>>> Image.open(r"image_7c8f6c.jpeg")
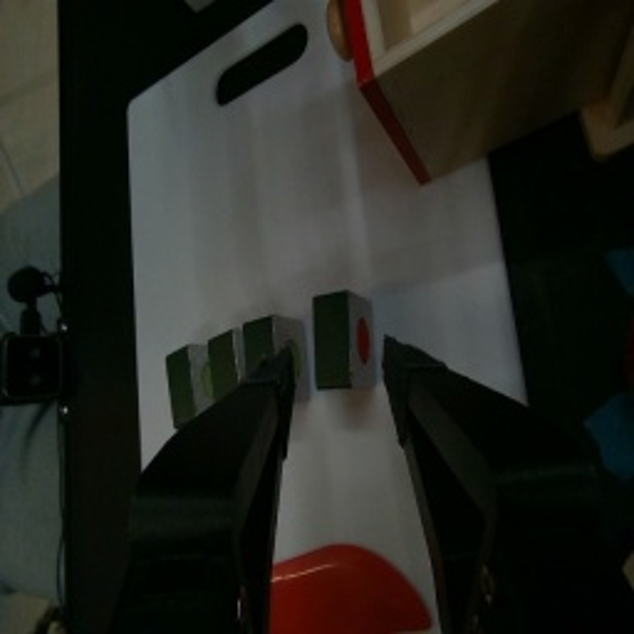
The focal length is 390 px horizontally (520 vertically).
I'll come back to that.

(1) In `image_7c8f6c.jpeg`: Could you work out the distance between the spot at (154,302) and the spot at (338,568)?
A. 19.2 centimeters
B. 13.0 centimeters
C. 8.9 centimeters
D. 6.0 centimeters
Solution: A
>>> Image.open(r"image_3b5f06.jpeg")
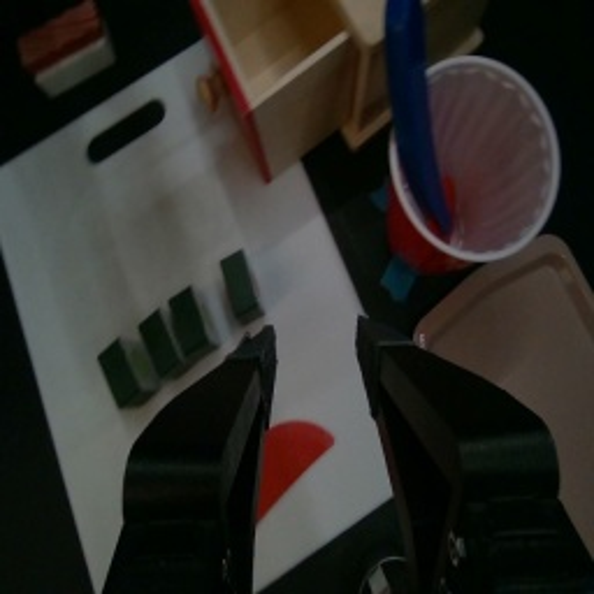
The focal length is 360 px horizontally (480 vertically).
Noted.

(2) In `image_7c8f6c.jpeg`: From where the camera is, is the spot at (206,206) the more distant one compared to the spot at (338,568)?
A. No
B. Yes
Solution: B
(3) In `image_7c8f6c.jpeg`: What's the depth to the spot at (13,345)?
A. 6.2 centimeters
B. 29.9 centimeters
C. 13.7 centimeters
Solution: B
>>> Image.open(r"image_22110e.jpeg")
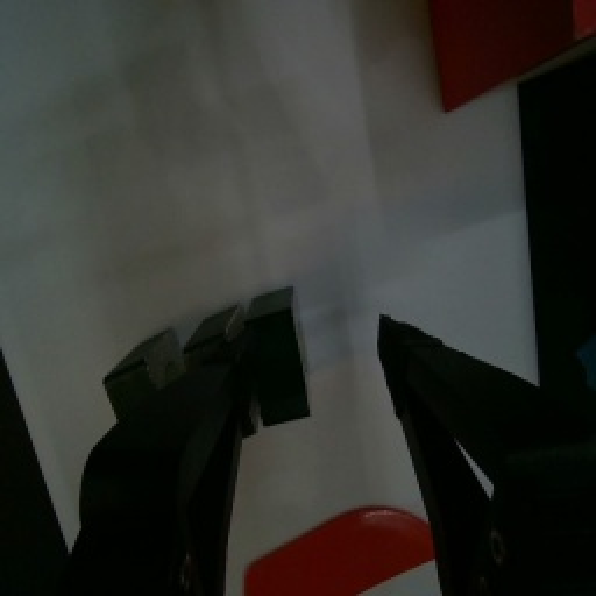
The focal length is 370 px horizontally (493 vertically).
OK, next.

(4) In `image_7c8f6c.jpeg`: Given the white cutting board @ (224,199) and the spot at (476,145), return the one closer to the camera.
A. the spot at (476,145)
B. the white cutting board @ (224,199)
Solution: A
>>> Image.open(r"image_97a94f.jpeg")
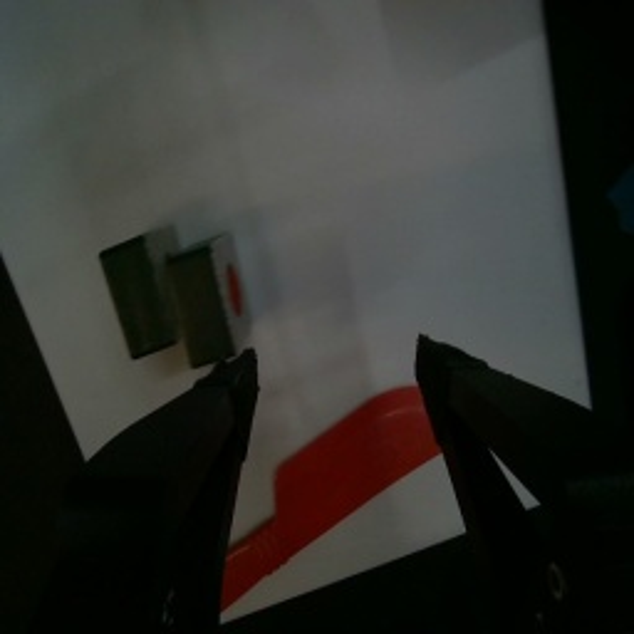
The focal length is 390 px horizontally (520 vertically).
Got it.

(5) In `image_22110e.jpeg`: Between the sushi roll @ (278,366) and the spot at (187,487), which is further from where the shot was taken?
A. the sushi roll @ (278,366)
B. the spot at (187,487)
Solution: A
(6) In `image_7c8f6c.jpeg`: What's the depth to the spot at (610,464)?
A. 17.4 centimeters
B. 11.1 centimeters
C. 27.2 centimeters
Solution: A
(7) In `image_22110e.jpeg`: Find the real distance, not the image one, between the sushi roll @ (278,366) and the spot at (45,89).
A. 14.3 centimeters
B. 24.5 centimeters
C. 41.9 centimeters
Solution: A
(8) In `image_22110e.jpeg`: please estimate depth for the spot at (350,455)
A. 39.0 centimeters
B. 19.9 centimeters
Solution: B
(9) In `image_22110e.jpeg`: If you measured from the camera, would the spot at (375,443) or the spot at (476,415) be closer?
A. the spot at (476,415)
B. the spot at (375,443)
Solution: A
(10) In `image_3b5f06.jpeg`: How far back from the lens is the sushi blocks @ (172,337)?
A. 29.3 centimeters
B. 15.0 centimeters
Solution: A
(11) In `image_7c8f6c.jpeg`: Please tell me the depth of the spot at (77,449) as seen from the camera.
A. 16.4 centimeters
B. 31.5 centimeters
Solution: B
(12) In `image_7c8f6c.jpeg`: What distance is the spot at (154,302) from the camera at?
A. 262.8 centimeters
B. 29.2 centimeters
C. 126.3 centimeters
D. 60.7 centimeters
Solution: B
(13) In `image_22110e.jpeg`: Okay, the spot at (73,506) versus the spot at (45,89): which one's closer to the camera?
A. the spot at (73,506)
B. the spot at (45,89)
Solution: B
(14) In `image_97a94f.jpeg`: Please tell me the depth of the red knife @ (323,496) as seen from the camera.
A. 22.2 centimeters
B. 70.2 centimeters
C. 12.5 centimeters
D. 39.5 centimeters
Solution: A
